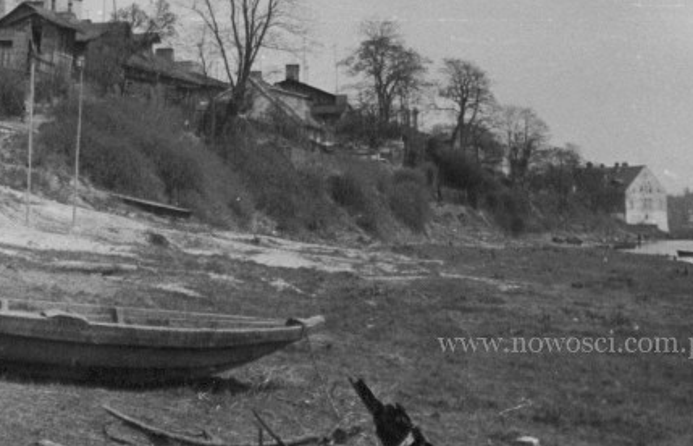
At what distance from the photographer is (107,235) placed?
29039 mm

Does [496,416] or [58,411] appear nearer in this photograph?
[58,411]

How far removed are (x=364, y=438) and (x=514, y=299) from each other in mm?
18517

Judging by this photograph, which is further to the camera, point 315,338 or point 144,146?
point 144,146

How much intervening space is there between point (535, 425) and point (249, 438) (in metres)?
4.78

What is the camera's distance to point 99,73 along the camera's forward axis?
5399 cm

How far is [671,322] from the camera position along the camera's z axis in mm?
27198

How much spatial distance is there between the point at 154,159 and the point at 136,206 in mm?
5879

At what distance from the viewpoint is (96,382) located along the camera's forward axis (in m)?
10.9

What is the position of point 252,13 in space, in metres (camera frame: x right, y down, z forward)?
(-5.24, -11.66, 55.30)

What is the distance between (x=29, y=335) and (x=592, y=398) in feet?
30.3

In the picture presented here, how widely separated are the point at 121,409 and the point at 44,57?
47976 millimetres

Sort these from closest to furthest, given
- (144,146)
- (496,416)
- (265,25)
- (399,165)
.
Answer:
(496,416)
(144,146)
(265,25)
(399,165)

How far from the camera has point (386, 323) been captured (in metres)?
21.1

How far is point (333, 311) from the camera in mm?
21751

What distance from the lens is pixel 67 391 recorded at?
33.9 ft

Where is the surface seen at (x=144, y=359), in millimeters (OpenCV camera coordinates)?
(-2286, 1549, 11091)

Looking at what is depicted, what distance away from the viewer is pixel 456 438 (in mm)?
12197

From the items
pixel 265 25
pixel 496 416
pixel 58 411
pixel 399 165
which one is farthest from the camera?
pixel 399 165

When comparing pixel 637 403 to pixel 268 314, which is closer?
pixel 637 403

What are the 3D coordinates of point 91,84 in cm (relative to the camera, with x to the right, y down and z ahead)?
(-1349, -733, 5155)

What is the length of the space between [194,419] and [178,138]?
37566 mm

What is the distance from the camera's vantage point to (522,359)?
18.8 meters
